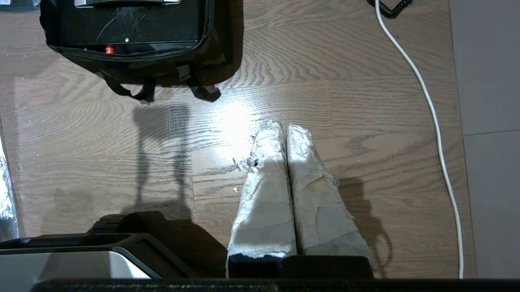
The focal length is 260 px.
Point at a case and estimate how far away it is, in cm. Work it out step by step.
Location: (126, 24)
Edge pixels: (54, 51), (242, 51)
Apparent span = 242 - 54 = 188 px
Physical span: about 36.0 cm
Distance = focal length * physical span / apparent span = 260 * 36.0 / 188 = 49.8 cm
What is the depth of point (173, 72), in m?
0.564
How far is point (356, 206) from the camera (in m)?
0.570
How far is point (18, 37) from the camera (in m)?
0.634
